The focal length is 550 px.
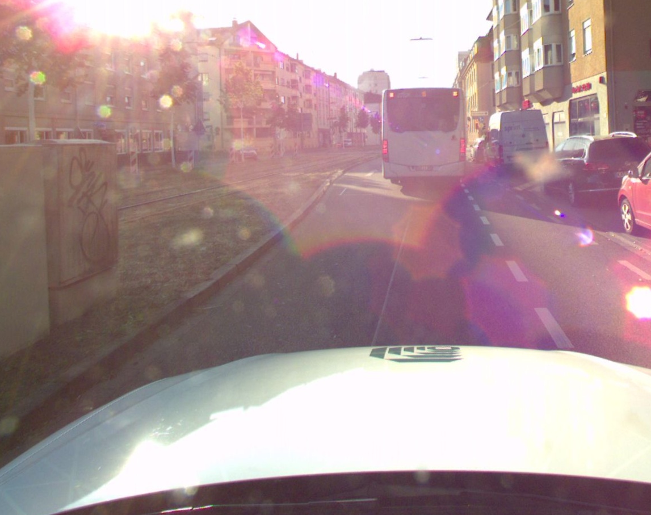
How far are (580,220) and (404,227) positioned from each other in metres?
3.26

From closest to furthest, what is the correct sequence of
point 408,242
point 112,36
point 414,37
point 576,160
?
point 408,242, point 576,160, point 414,37, point 112,36

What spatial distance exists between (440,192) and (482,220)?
5.80 meters

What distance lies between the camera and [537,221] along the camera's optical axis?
31.9 feet

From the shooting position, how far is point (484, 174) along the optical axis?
74.5ft

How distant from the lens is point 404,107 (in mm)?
15571

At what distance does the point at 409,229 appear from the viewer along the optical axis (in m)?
9.49

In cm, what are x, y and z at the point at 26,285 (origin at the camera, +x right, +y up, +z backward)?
(-202, -15, -430)

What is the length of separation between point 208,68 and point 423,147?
68.7m

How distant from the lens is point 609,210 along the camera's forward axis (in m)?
10.2

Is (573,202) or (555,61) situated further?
(555,61)

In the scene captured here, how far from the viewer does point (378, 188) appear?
17.3 metres

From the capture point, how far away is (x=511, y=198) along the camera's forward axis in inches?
534

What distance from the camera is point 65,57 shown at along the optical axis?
19598mm

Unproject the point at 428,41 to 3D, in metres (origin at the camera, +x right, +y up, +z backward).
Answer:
(6.77, 13.92, -34.04)

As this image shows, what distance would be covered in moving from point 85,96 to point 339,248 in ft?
121

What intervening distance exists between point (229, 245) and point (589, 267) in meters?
4.73

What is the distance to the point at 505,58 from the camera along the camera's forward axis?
127 ft

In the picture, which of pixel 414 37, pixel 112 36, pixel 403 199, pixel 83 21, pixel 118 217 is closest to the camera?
pixel 118 217

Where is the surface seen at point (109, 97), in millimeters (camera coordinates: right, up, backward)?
(-15731, 11752, -41919)

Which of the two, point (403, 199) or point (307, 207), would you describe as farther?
point (403, 199)

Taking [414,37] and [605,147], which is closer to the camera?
[605,147]

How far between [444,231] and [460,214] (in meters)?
2.13
